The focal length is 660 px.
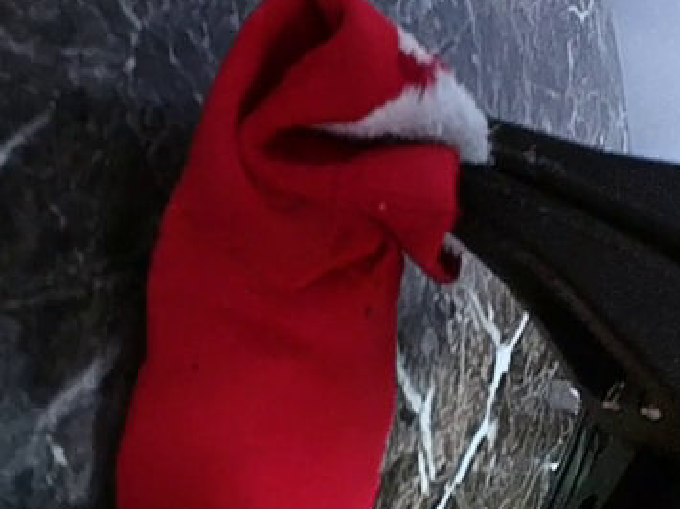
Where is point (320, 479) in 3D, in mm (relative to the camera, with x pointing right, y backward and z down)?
(-3, -113, 40)

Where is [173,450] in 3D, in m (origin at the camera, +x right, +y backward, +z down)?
(-0.025, -0.094, 0.030)

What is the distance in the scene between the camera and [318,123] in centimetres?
9.0

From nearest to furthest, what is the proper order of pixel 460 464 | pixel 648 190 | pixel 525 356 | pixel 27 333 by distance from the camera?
1. pixel 27 333
2. pixel 648 190
3. pixel 460 464
4. pixel 525 356

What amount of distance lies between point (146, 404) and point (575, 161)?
0.264ft

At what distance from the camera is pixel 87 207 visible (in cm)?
8.9

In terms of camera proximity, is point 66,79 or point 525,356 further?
point 525,356

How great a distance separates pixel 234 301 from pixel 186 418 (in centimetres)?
1.9

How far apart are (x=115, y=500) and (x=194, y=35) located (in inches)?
3.10

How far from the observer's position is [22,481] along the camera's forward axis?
0.258 feet

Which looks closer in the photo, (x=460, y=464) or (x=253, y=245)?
(x=253, y=245)

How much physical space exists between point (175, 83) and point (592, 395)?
0.103 metres

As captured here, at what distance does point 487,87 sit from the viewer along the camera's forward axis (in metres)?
0.232

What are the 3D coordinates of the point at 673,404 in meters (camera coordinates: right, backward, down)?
(0.051, -0.090, 0.022)

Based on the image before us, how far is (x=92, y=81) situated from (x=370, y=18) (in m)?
0.041

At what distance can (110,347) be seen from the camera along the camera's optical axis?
0.093 m

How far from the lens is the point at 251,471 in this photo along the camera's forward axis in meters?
0.101

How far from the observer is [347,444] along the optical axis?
0.118 meters

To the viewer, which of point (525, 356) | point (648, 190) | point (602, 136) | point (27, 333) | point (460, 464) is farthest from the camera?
point (602, 136)

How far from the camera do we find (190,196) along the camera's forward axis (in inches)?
3.64

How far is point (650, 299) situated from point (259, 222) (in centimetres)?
6.1

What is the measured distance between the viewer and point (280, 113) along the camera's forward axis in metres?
0.088

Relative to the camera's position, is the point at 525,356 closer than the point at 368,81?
No
